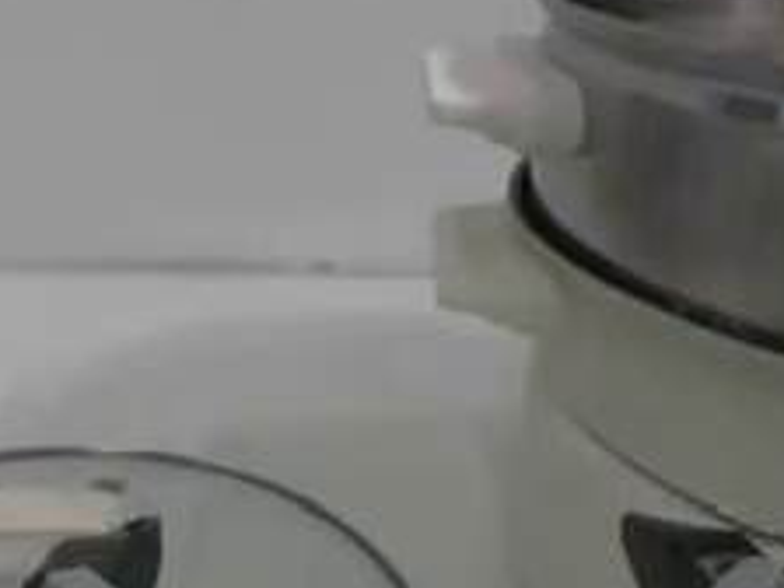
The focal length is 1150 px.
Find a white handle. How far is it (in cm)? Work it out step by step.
Pixel: (502, 92)
Endpoints: (428, 98), (579, 98)
Apparent span = 579 - 428 = 151 px
Actual span ≈ 4.5 cm
Depth = focal length · actual span / apparent span = 1150 · 4.5 / 151 = 34.3 cm
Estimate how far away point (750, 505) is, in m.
0.315
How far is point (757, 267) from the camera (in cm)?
29.2
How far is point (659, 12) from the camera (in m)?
0.458
